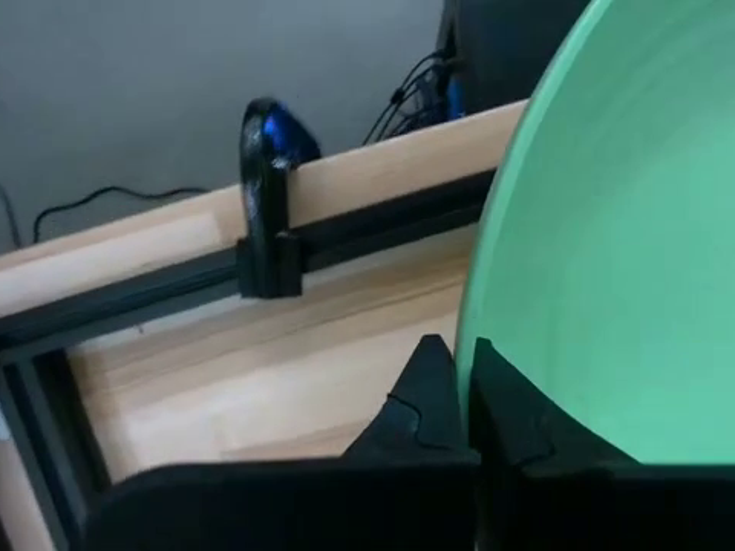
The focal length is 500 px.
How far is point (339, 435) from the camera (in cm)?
23.2
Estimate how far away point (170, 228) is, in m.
0.215
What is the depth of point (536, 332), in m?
0.131
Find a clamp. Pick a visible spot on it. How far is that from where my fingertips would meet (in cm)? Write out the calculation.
Where the fingertips would meet: at (469, 366), depth ≈ 11.0 cm
Clamp: at (271, 199), depth ≈ 19.3 cm
Forward = object depth - fingertip depth = 19.3 - 11.0 = 8.3 cm
Right of the fingertips ≈ -6.9 cm
Down from the fingertips ≈ -5.0 cm
Straight-line distance = sqrt(forward^2 + right^2 + down^2) = sqrt(8.3^2 + (-6.9)^2 + (-5.0)^2) = 11.9 cm
